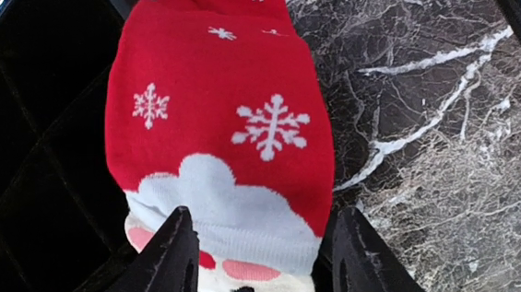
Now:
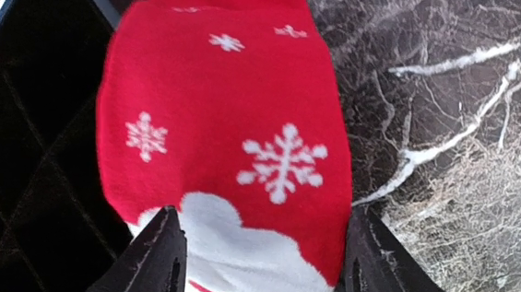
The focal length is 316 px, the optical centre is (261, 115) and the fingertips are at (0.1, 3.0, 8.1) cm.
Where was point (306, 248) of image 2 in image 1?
[295, 203]
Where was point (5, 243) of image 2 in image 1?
out of view
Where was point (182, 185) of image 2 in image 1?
[180, 149]
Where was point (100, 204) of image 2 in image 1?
[91, 185]
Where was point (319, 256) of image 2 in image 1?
[307, 210]
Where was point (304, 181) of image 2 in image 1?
[290, 141]
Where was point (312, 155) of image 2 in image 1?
[296, 120]
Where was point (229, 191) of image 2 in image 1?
[223, 150]
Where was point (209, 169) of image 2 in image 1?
[206, 131]
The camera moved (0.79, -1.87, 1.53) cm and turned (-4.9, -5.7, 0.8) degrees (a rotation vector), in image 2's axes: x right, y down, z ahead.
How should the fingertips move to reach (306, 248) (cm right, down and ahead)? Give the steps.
In image 1: (295, 203)
Lens distortion: too large to triangulate
Estimated depth ≈ 8.3 cm
Right of the camera ≈ 1.3 cm
Down from the camera ≈ 3.8 cm
From the fingertips = (right, down, depth) − fingertips = (1.3, 3.8, 8.3) − (0.1, 3.0, 8.1) = (1.2, 0.8, 0.2) cm
If I closed now, would that point be between the fingertips? yes
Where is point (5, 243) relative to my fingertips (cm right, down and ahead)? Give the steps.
In image 1: out of view, so can't triangulate
Estimated depth ≈ 16.1 cm
Right of the camera ≈ -18.2 cm
Down from the camera ≈ 9.2 cm
From the fingertips = (right, down, depth) − fingertips = (-18.2, 9.2, 16.1) − (0.1, 3.0, 8.1) = (-18.3, 6.2, 8.0) cm
If I closed now, would that point be between the fingertips? no
